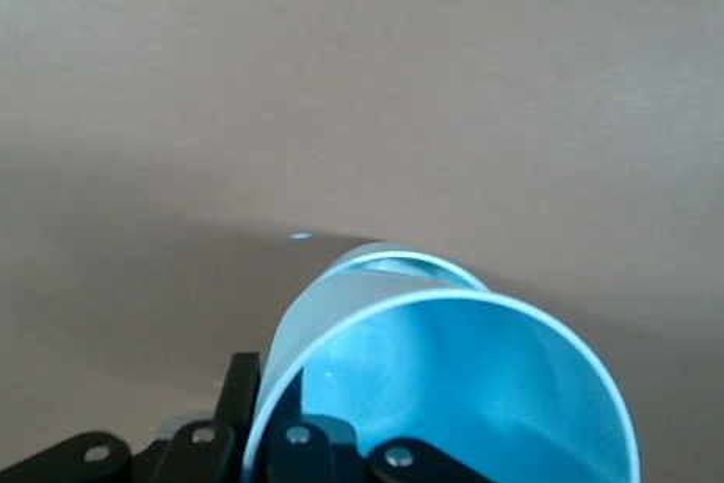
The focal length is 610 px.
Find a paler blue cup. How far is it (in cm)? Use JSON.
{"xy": [401, 347], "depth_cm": 20.7}
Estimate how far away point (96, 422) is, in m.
0.288
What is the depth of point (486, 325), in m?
0.173
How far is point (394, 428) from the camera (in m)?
0.206
